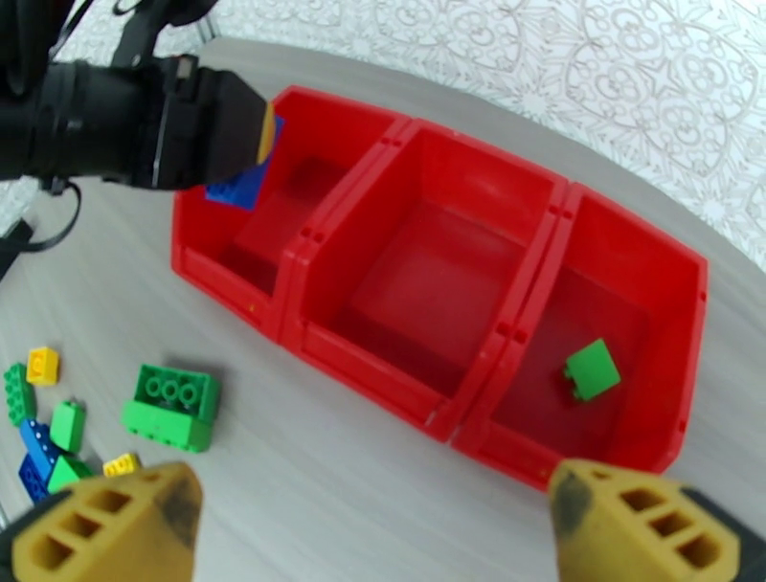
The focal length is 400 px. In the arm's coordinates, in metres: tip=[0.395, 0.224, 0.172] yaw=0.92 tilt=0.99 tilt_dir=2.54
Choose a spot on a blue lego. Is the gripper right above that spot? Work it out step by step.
Blue lego: pixel (240, 192)
Going straight down, the gripper lands at: (406, 495)
Error right in the image ≈ -0.094 m
Error up in the image ≈ 0.168 m
Image right, in the arm's axes = (cos(yaw), sin(yaw)) = (cos(0.92), sin(0.92)) = (0.606, 0.796)
Image up, in the arm's axes = (-sin(yaw), cos(yaw)) = (-0.796, 0.606)
Move = error right × image right + error up × image up = -0.094 × (0.606, 0.796) + 0.168 × (-0.796, 0.606) = (-0.191, 0.027) m
Goal = tip + move = (0.395, 0.224) + (-0.191, 0.027) = (0.204, 0.251) m
Distance to move = √((-0.191)² + 0.027²) = 0.193 m
Lined up (within 0.02 m)? 0.193 ≥ 0.02, so no
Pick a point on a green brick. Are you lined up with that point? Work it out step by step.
Green brick: pixel (67, 425)
Going straight down, the gripper lands at: (406, 495)
Error right in the image ≈ -0.283 m
Error up in the image ≈ 0.022 m
Image right, in the arm's axes = (cos(yaw), sin(yaw)) = (cos(0.92), sin(0.92)) = (0.606, 0.796)
Image up, in the arm's axes = (-sin(yaw), cos(yaw)) = (-0.796, 0.606)
Move = error right × image right + error up × image up = -0.283 × (0.606, 0.796) + 0.022 × (-0.796, 0.606) = (-0.189, -0.212) m
Goal = tip + move = (0.395, 0.224) + (-0.189, -0.212) = (0.206, 0.012) m
Distance to move = √((-0.189)² + (-0.212)²) = 0.284 m
Lined up (within 0.02 m)? 0.284 ≥ 0.02, so no
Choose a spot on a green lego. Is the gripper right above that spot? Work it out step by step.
Green lego: pixel (592, 369)
Going straight down, the gripper lands at: (406, 495)
Error right in the image ≈ 0.124 m
Error up in the image ≈ 0.068 m
Image right, in the arm's axes = (cos(yaw), sin(yaw)) = (cos(0.92), sin(0.92)) = (0.606, 0.796)
Image up, in the arm's axes = (-sin(yaw), cos(yaw)) = (-0.796, 0.606)
Move = error right × image right + error up × image up = 0.124 × (0.606, 0.796) + 0.068 × (-0.796, 0.606) = (0.021, 0.140) m
Goal = tip + move = (0.395, 0.224) + (0.021, 0.140) = (0.416, 0.364) m
Distance to move = √(0.021² + 0.140²) = 0.142 m
Lined up (within 0.02 m)? 0.142 ≥ 0.02, so no
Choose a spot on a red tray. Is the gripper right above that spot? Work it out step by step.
Red tray: pixel (418, 261)
Going straight down, the gripper lands at: (406, 495)
Error right in the image ≈ 0.014 m
Error up in the image ≈ 0.169 m
Image right, in the arm's axes = (cos(yaw), sin(yaw)) = (cos(0.92), sin(0.92)) = (0.606, 0.796)
Image up, in the arm's axes = (-sin(yaw), cos(yaw)) = (-0.796, 0.606)
Move = error right × image right + error up × image up = 0.014 × (0.606, 0.796) + 0.169 × (-0.796, 0.606) = (-0.126, 0.114) m
Goal = tip + move = (0.395, 0.224) + (-0.126, 0.114) = (0.269, 0.338) m
Distance to move = √((-0.126)² + 0.114²) = 0.170 m
Lined up (within 0.02 m)? 0.170 ≥ 0.02, so no
